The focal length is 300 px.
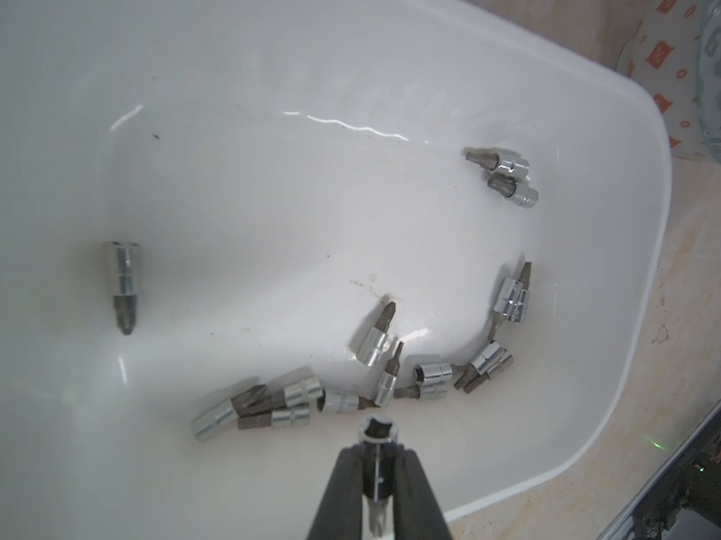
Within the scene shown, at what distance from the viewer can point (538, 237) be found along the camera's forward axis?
0.629 feet

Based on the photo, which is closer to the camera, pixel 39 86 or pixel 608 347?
pixel 39 86

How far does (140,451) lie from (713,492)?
1.863ft

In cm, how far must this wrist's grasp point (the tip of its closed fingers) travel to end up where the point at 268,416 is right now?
7.0

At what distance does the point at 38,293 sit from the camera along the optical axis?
106mm

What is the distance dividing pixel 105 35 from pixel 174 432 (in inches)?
5.53

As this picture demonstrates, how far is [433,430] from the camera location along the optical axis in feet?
0.547

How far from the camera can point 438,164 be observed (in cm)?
15.8

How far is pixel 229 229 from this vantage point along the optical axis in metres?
0.126

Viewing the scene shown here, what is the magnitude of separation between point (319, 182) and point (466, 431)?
0.488 feet

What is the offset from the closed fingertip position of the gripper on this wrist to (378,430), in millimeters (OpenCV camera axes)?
(4, -9, -6)

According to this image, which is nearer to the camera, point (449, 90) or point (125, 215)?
point (125, 215)

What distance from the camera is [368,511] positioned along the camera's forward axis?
72 millimetres

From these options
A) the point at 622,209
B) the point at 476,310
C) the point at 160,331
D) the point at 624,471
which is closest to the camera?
the point at 160,331

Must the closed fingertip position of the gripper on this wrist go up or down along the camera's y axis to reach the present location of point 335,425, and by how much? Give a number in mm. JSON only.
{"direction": "down", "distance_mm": 23}

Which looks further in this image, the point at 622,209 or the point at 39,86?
the point at 622,209

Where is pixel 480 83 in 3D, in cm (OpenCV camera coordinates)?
(5.3, -7.6, 13.4)

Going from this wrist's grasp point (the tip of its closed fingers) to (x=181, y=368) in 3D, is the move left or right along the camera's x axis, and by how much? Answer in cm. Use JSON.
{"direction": "left", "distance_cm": 7.7}

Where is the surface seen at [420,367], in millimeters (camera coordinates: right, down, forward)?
(36, 54, 176)

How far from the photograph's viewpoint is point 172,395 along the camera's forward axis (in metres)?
0.129

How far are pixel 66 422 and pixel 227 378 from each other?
5.7cm

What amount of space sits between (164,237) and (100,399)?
0.214ft

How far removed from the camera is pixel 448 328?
0.181 m

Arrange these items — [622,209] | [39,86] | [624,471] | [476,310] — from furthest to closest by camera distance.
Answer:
[624,471] > [476,310] > [622,209] > [39,86]

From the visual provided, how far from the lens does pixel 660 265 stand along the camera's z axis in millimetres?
264

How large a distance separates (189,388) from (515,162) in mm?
196

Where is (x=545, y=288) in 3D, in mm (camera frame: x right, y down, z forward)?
(117, 11, 189)
